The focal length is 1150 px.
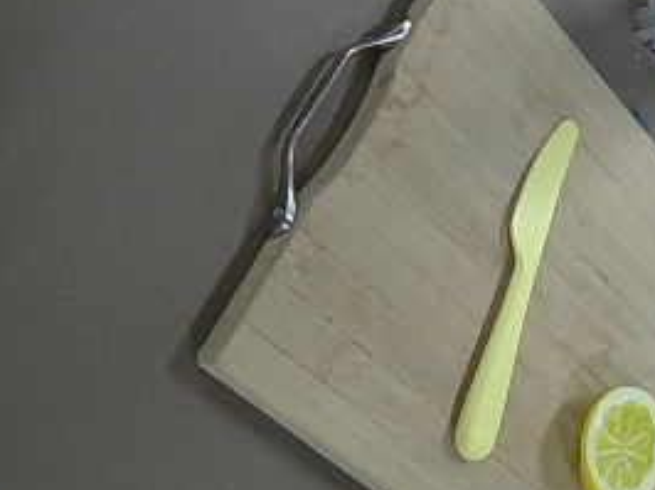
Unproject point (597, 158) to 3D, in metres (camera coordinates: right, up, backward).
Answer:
(0.136, 0.044, -0.569)

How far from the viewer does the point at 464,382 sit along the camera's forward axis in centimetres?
51.3

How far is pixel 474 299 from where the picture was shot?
517 mm

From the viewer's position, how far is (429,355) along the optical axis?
1.648ft

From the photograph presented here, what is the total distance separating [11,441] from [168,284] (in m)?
0.08

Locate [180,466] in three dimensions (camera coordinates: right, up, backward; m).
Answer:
(-0.055, -0.085, -0.450)

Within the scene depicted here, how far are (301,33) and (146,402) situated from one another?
0.16 meters

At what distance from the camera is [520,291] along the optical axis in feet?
1.73

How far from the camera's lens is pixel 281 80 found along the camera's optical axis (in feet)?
1.57

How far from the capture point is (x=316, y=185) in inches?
18.65

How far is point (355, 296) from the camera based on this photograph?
1.574 feet

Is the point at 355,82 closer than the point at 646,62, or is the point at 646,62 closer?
the point at 355,82

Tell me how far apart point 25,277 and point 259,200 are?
99 millimetres

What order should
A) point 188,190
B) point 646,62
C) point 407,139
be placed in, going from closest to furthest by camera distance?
1. point 188,190
2. point 407,139
3. point 646,62

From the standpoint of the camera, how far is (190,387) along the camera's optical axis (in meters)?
0.45

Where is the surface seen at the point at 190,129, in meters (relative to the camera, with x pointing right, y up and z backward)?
(-0.052, 0.045, -0.455)

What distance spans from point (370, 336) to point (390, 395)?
1.09 inches

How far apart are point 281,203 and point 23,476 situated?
0.464ft

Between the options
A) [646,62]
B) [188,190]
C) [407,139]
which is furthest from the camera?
[646,62]

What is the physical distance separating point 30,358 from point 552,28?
0.951 ft

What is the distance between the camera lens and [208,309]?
0.46 meters
